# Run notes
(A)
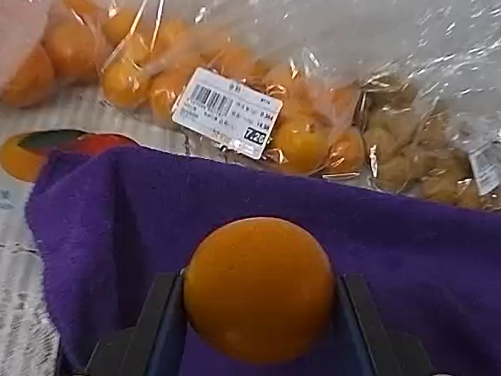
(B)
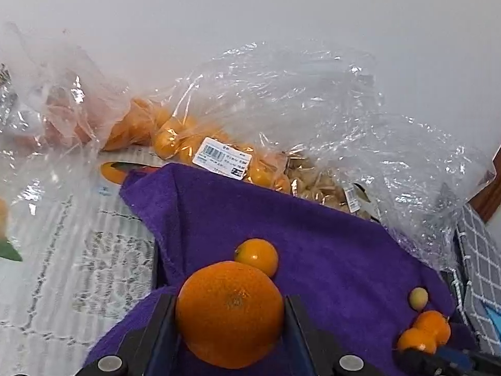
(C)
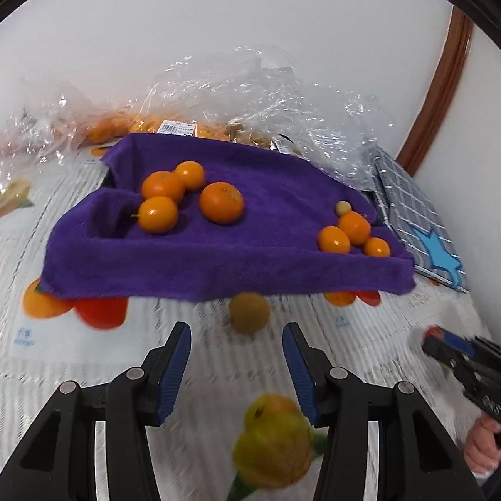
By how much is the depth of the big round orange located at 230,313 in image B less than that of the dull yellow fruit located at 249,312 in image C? 4.7 centimeters.
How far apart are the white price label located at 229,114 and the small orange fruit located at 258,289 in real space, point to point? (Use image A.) 20.7 centimeters.
